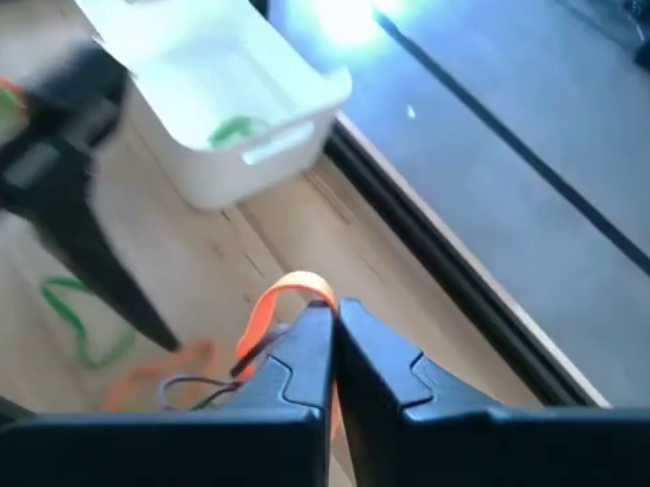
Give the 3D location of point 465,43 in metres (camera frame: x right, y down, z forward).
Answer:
(0.630, -0.906, 2.028)

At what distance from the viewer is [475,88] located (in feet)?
6.160

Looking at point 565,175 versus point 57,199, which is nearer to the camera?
point 57,199

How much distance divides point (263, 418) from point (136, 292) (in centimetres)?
13.7

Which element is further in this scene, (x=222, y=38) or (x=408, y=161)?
(x=408, y=161)

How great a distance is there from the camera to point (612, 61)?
2.189m

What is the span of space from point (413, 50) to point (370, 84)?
12.95 inches

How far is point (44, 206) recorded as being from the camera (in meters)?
0.133

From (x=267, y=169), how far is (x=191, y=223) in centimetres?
6.9

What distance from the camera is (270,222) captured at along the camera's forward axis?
1.107 feet

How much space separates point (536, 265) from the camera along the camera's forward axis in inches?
57.98

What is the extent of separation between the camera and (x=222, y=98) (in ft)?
1.267

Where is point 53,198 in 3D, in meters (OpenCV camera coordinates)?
(-0.087, -0.015, 0.135)

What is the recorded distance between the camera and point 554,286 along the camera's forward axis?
144.6 centimetres

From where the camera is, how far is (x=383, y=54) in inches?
74.18

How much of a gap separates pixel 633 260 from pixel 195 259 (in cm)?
170.7

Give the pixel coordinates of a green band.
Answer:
(230,130)

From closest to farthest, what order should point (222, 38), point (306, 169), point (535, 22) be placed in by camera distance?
1. point (306, 169)
2. point (222, 38)
3. point (535, 22)
